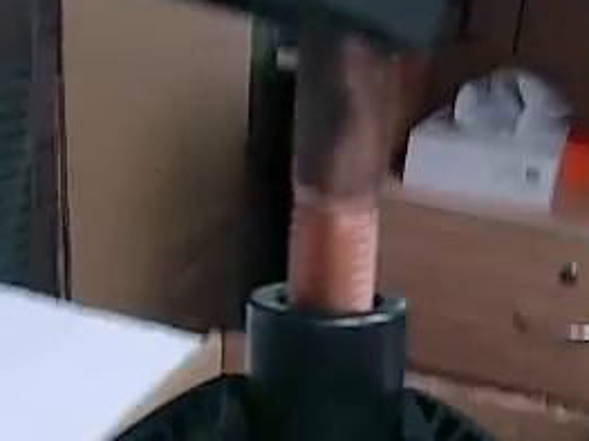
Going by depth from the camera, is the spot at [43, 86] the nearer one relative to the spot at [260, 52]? Yes
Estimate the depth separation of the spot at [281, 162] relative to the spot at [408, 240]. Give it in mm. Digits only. 352
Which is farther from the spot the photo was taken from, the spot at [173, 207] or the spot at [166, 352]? spot at [173, 207]
